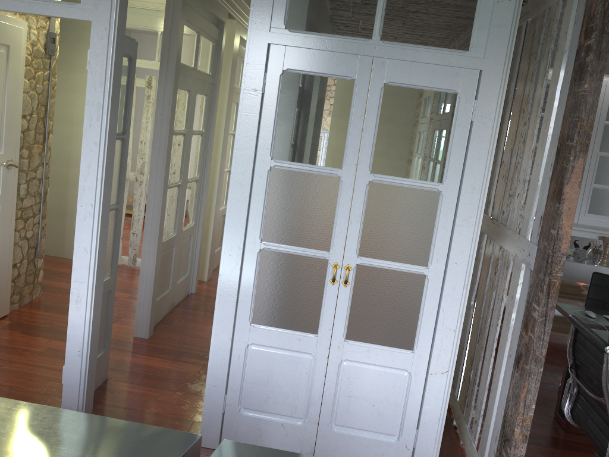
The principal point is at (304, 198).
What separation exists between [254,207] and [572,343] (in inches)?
71.1

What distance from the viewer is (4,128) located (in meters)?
3.84

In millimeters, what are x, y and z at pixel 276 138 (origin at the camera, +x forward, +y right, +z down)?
(2668, -140, -307)

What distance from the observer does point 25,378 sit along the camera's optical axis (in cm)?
334

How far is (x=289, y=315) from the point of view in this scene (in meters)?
2.78

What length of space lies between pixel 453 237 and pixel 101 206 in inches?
72.5

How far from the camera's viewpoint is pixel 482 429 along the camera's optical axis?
11.4 feet

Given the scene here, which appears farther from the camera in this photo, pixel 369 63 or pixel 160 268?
pixel 160 268

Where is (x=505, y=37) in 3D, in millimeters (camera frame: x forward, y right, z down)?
(2479, 948, -759)

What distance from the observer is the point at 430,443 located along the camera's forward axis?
2757mm

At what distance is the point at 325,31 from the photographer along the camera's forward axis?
2.58m

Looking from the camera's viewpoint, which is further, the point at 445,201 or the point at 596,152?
the point at 596,152

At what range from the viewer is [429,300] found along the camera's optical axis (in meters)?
2.68

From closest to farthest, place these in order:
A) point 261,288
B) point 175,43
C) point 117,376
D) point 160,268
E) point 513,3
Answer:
point 513,3 → point 261,288 → point 117,376 → point 175,43 → point 160,268

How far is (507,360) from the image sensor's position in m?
2.70

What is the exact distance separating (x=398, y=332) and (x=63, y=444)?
1624 mm

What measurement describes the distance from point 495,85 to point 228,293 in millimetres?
1692

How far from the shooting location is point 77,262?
2.83 metres

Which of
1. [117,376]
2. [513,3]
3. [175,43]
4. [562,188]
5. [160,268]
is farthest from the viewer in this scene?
[160,268]

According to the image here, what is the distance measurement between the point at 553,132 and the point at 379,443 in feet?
5.97

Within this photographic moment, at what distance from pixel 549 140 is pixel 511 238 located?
58cm

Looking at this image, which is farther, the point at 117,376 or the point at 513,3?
the point at 117,376

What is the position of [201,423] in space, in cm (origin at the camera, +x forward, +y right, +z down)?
(289, -57, 123)
